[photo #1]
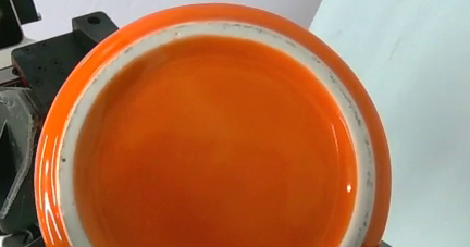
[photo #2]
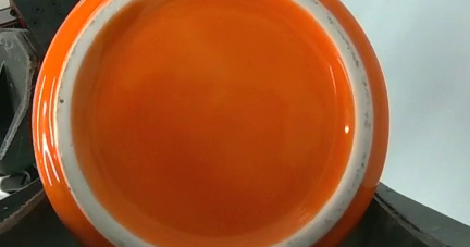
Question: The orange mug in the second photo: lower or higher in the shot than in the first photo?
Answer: higher

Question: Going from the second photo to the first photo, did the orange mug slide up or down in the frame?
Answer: down

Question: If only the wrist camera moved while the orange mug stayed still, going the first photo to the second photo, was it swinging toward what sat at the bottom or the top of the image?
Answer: the bottom

